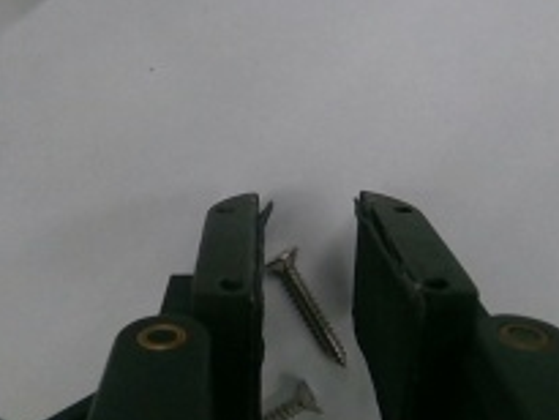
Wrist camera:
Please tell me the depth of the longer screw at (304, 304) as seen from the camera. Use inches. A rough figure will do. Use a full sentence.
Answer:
Along the camera's viewing axis, the longer screw at (304, 304) is 4 inches out.
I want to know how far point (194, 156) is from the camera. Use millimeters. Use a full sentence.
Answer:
The camera is separated from point (194, 156) by 115 millimeters.
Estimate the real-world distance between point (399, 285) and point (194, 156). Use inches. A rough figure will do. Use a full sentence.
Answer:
The distance separating point (399, 285) and point (194, 156) is roughly 2 inches.
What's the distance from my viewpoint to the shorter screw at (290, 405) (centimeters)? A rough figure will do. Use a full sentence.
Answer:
The z-distance from the camera to the shorter screw at (290, 405) is 11 centimeters.
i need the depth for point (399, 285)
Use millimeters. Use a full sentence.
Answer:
The distance from the camera to point (399, 285) is 78 millimeters.
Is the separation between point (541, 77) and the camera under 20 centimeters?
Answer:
yes
